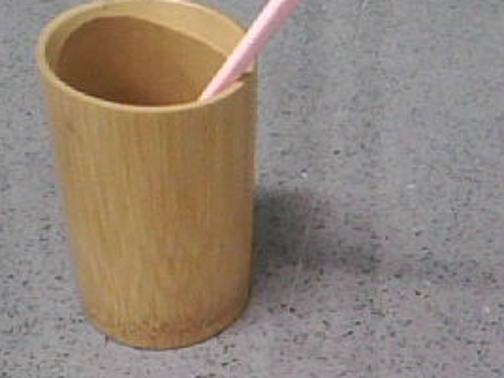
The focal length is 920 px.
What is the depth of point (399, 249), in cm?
46.8
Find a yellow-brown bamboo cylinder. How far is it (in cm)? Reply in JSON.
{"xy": [155, 162], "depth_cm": 33.1}
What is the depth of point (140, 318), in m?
0.392
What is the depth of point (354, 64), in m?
0.590
